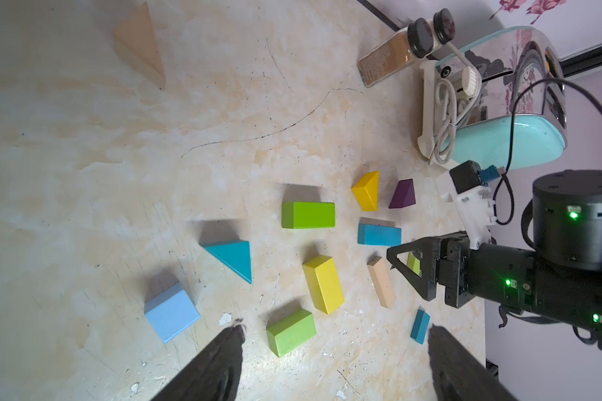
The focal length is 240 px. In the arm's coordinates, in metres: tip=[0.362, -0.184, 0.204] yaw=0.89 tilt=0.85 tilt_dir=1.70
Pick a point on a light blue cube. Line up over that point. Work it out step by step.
Light blue cube: pixel (372, 235)
Where the gripper would land: (214, 276)
Error right in the picture ≈ 0.219 m
Error up in the picture ≈ 0.038 m
Picture right, in the arm's axes = (cos(yaw), sin(yaw)) = (cos(0.89), sin(0.89)) = (0.629, 0.777)
Picture up, in the arm's axes = (-sin(yaw), cos(yaw)) = (-0.777, 0.629)
Move = error right · picture right + error up · picture up = 0.219 · (0.629, 0.777) + 0.038 · (-0.777, 0.629) = (0.108, 0.194) m
New position = tip + move = (0.362, -0.184) + (0.108, 0.194) = (0.470, 0.010) m
Distance to move = √(0.108² + 0.194²) = 0.222 m
Lined up before the move (within 0.02 m)? 0.222 ≥ 0.02, so no
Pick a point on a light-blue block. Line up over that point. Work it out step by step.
Light-blue block: pixel (171, 314)
Where the gripper would land: (214, 276)
Error right in the picture ≈ -0.038 m
Error up in the picture ≈ -0.021 m
Picture right, in the arm's axes = (cos(yaw), sin(yaw)) = (cos(0.89), sin(0.89)) = (0.629, 0.777)
Picture up, in the arm's axes = (-sin(yaw), cos(yaw)) = (-0.777, 0.629)
Move = error right · picture right + error up · picture up = -0.038 · (0.629, 0.777) + (-0.021) · (-0.777, 0.629) = (-0.008, -0.043) m
New position = tip + move = (0.362, -0.184) + (-0.008, -0.043) = (0.354, -0.227) m
Distance to move = √((-0.008)² + (-0.043)²) = 0.044 m
Lined up before the move (within 0.02 m)? 0.044 ≥ 0.02, so no
